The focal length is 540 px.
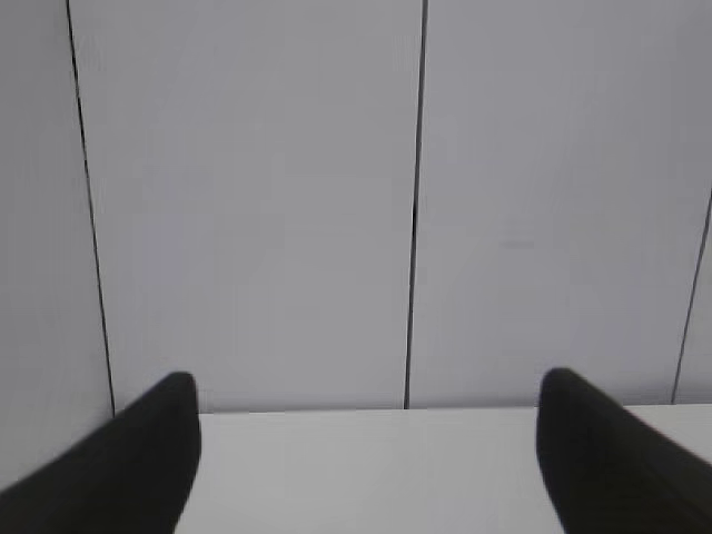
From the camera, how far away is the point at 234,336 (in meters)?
0.67

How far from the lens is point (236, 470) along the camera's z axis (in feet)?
2.05

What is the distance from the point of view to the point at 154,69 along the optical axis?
56.9 centimetres

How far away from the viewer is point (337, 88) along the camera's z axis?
580 millimetres

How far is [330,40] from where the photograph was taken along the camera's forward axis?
0.56 m

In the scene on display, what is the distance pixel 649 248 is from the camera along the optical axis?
0.66 metres

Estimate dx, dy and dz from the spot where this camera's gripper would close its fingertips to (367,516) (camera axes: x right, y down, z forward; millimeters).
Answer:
(6, 241, 446)

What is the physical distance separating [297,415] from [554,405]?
65.8cm

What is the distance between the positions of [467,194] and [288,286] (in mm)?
237

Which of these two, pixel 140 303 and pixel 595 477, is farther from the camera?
pixel 140 303

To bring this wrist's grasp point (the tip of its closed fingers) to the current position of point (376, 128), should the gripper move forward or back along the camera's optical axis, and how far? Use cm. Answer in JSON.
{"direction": "forward", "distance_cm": 47.5}

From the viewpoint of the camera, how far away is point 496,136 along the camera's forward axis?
604 millimetres

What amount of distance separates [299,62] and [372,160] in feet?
0.42

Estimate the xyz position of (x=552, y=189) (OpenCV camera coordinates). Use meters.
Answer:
(0.220, -0.071, 0.627)

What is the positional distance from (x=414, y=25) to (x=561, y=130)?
0.20 m

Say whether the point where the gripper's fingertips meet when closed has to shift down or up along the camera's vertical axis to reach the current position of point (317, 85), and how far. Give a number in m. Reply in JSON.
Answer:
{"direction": "up", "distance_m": 0.208}

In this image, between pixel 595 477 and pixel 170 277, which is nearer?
pixel 595 477

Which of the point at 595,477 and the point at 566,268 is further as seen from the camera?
the point at 566,268

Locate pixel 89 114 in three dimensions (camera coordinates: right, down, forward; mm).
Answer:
(-285, -145, 582)

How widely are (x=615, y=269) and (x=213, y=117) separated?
0.50 meters

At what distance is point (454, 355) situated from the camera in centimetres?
69.5

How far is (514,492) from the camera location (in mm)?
607

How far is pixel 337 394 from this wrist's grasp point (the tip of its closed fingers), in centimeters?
60.6

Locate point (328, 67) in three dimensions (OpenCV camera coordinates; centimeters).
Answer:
(-3.2, -19.3, 57.3)

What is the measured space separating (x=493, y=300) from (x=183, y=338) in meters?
0.38
